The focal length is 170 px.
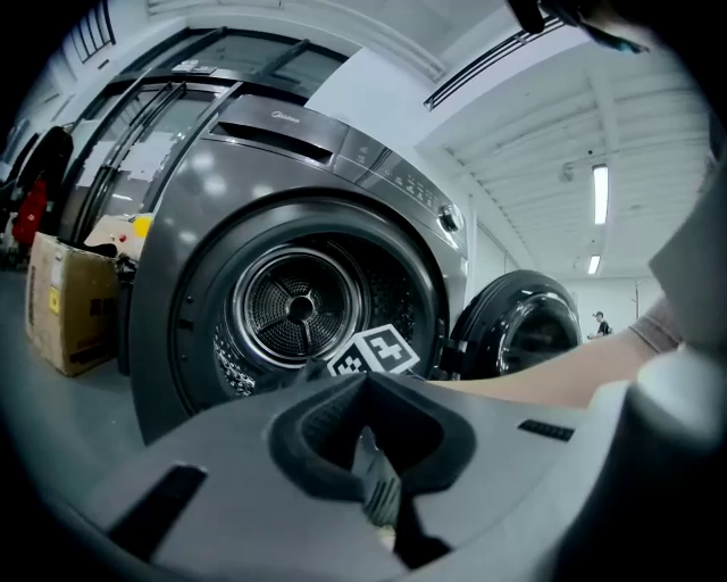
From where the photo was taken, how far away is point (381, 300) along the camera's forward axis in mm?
730

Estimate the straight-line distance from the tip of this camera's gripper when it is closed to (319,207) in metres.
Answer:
0.21

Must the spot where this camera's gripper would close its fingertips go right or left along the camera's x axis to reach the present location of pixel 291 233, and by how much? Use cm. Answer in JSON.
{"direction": "left", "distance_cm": 10.2}

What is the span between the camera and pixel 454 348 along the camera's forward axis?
313mm

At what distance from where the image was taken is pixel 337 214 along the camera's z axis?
23.1 cm

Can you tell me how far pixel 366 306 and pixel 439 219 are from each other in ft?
1.64

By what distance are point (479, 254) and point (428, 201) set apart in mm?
2651

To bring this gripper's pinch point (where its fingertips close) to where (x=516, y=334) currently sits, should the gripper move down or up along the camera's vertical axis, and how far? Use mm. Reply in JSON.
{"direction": "down", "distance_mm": 40}

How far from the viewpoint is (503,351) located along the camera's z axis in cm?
26.4

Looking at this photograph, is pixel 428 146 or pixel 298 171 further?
pixel 428 146

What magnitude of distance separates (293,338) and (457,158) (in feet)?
8.67

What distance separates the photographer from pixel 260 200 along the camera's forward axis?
174 millimetres

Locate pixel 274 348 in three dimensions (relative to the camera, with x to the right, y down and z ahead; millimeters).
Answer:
(-349, 233, 603)

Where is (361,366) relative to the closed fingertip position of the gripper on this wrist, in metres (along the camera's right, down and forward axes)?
(-0.010, 0.033, 0.070)

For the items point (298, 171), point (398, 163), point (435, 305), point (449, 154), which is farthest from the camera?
point (449, 154)

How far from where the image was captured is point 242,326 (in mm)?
534

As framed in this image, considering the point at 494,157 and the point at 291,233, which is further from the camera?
the point at 494,157

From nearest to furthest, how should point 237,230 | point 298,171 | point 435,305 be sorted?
point 237,230 → point 298,171 → point 435,305

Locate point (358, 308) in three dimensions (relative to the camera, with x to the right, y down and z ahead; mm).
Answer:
(-25, 88, 753)

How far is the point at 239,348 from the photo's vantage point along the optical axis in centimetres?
51.0

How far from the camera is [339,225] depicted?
0.24m

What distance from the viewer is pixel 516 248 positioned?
117.51 inches

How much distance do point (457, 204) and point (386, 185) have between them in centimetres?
217.2

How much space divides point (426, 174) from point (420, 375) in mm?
1984

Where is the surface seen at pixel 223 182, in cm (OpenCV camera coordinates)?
(-16.9, -12.8, 15.1)

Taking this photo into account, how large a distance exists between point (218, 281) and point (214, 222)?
2.69 inches
